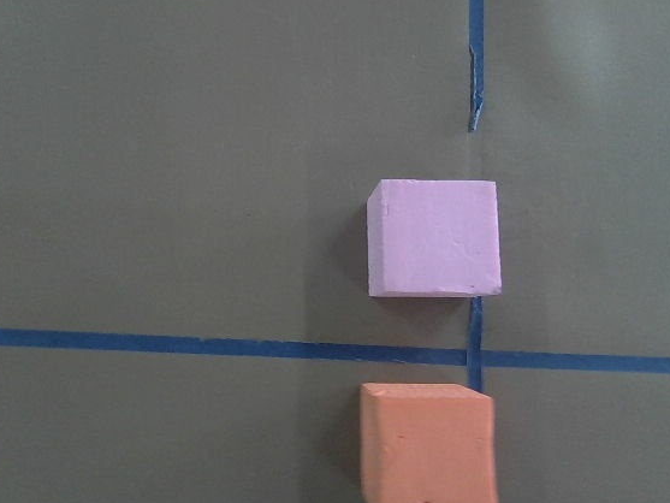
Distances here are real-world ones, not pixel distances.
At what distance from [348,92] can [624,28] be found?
19.6cm

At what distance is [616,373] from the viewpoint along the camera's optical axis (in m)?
0.356

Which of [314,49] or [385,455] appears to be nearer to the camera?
[385,455]

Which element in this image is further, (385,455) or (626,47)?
(626,47)

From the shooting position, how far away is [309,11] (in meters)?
0.381

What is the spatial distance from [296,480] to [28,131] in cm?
26.8

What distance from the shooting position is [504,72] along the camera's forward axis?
0.380 meters

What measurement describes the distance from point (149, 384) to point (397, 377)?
0.477 ft

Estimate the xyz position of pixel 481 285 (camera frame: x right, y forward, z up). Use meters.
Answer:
(0.073, 0.289, -0.017)

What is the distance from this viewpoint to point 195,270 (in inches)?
14.24

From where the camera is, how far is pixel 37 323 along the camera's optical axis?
0.359 metres

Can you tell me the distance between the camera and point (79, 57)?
14.92 inches

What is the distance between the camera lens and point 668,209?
14.45 inches

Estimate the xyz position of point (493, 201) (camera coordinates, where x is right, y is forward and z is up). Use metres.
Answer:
(0.081, 0.294, 0.025)

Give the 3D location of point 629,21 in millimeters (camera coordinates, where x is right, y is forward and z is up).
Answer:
(202, 384, 158)

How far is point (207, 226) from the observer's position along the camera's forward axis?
14.38 inches

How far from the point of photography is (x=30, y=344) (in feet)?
1.170

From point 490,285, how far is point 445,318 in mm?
73

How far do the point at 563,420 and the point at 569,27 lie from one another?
0.849 feet

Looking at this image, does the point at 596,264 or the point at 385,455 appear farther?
the point at 596,264

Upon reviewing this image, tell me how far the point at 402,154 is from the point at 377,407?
16.2cm
